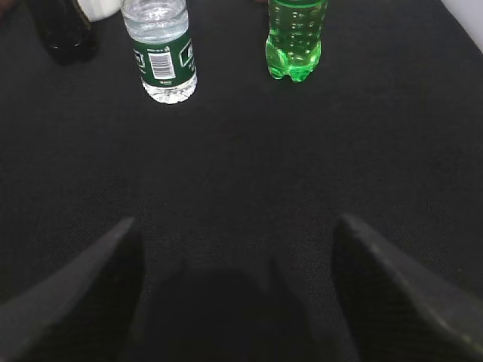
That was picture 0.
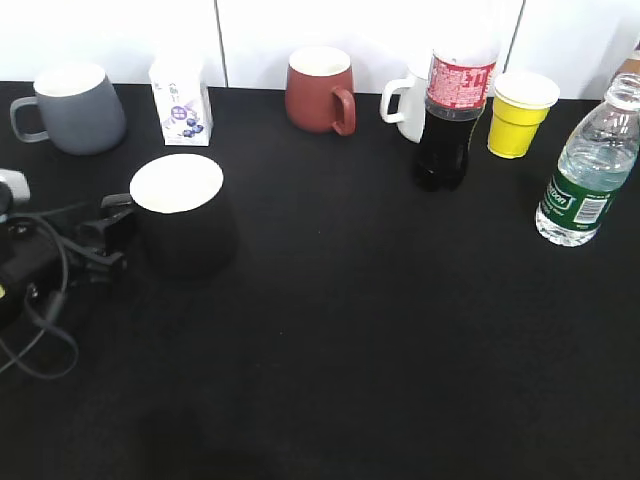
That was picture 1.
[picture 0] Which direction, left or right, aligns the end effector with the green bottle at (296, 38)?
right
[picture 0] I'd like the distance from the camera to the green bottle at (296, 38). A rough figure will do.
37cm
